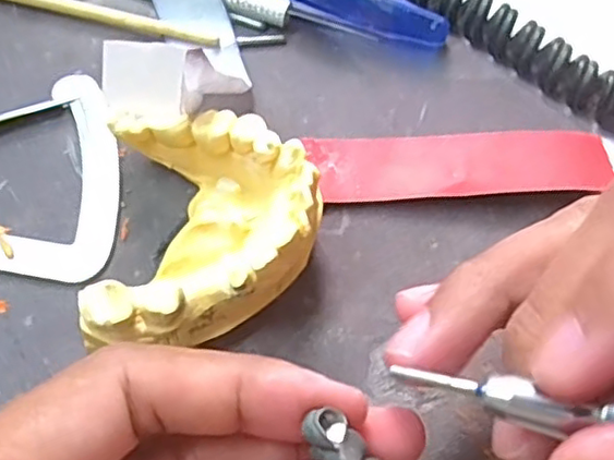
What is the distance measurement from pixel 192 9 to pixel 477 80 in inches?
3.38

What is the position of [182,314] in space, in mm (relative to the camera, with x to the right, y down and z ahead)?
(-29, 20, 162)

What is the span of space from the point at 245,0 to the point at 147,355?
0.408 feet

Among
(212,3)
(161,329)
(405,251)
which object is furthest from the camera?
(212,3)

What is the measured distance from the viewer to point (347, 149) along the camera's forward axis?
0.642 feet

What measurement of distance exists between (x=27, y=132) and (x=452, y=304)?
0.131 meters

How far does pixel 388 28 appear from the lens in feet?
0.674

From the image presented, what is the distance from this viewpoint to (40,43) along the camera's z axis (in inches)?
8.25

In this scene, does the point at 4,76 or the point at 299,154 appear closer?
the point at 299,154

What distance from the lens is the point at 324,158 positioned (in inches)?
7.65

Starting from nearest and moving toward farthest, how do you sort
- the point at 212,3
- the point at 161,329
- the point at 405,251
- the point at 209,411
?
the point at 209,411 < the point at 161,329 < the point at 405,251 < the point at 212,3

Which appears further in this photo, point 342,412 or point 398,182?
point 398,182

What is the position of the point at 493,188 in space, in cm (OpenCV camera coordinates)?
(4.9, -1.1, 18.7)

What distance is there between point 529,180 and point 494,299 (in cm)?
6.5

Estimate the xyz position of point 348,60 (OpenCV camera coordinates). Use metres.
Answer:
(0.012, -0.050, 0.209)

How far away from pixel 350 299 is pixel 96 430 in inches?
3.18

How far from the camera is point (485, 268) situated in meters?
0.134

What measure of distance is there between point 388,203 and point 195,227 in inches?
2.06

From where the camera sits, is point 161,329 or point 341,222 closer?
point 161,329

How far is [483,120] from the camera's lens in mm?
202

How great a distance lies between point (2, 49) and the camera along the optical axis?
0.208 m

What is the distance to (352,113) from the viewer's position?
20.3cm

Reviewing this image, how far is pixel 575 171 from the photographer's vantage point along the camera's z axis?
18.8 centimetres
